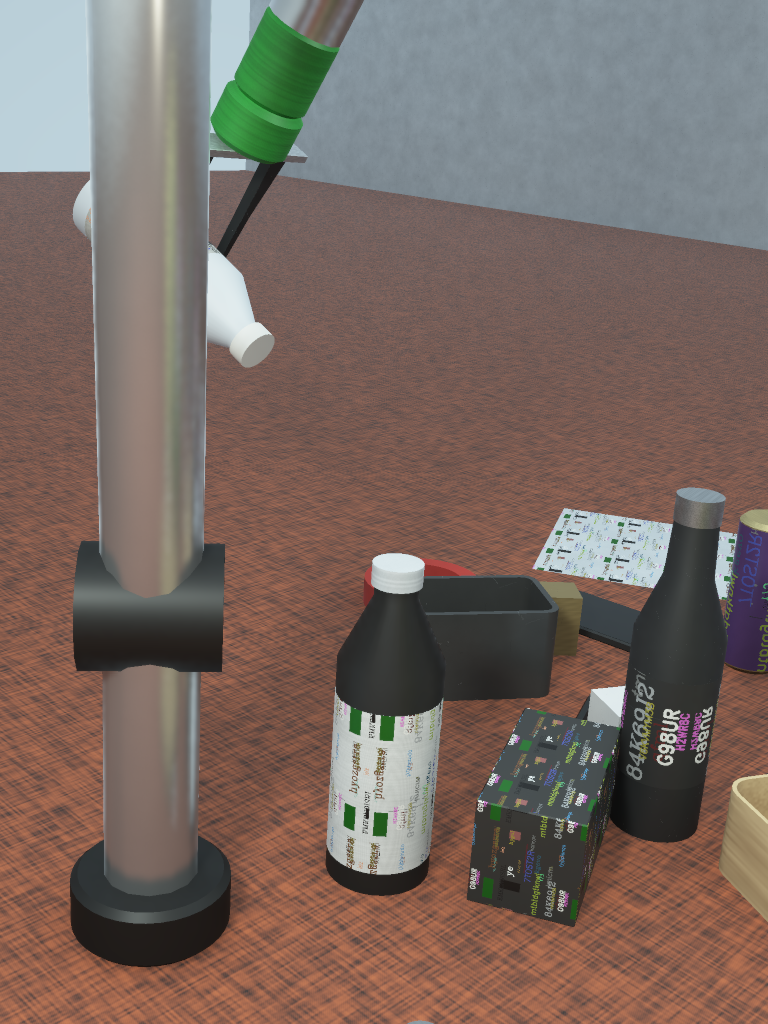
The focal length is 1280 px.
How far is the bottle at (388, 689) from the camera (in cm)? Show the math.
Real size ≈ 20.8 cm
Endpoints: (373, 895), (399, 553)
Size in pixels = √((399 - 373)² + (895 - 553)²) = 343 px
Depth = focal length × real size / size in pixels = 1280 × 20.8 / 343 = 77.6 cm
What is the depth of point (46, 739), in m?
0.921
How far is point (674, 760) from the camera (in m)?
0.824
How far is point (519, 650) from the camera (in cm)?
101.3
